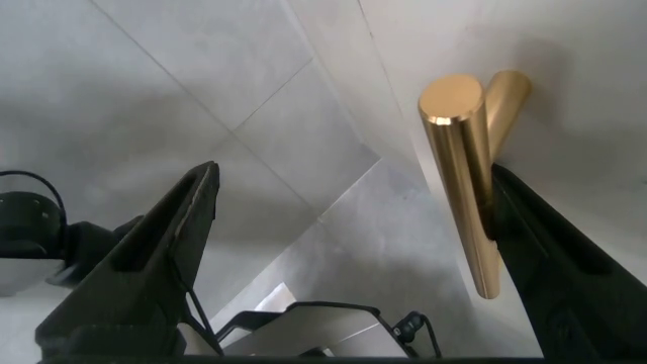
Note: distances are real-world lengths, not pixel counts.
> What is the distance between pixel 270,83 and pixel 436,240, measured point to point?
0.488 meters
> What is the distance between pixel 313,282 and pixel 206,36, measured point to point?
0.599 meters
> What is the distance between pixel 326,254 and pixel 81,23, measured point to point?
0.664 meters
> Report the depth value at pixel 436,240.
0.727 meters
> which is deeper pixel 313,282 or pixel 270,83
pixel 313,282
> What's the depth of pixel 326,254 in this frame?
0.848 meters
> Pixel 275,218 vs pixel 206,36: how much deeper into the scene is the first?
0.261 meters
